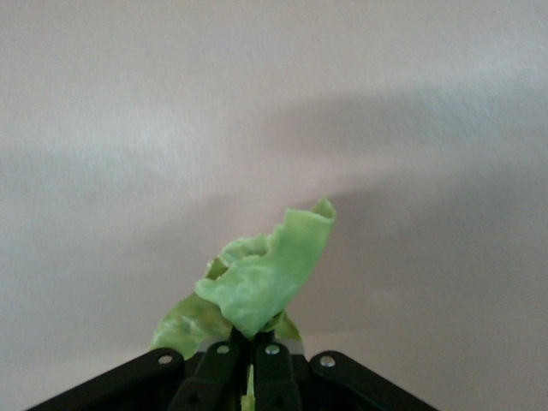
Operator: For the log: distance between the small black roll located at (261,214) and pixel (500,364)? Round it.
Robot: No small black roll in view.
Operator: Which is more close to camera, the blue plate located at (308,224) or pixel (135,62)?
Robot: No blue plate in view.
